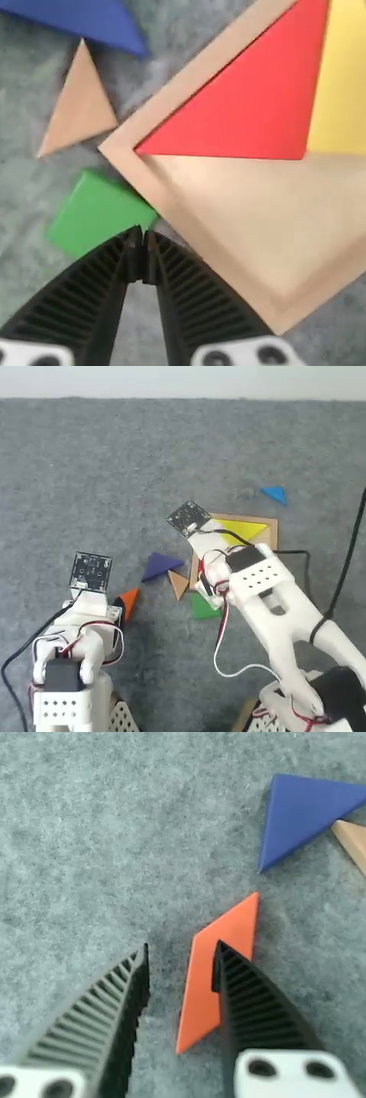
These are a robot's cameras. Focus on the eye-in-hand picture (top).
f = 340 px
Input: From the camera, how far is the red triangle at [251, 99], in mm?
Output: around 136mm
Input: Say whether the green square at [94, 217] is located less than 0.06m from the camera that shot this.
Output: no
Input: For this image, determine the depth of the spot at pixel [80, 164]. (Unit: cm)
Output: around 14.4cm
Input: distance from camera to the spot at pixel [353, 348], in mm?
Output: around 179mm
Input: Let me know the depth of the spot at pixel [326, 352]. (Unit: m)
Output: around 0.178m
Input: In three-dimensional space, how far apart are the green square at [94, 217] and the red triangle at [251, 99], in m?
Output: around 0.079m
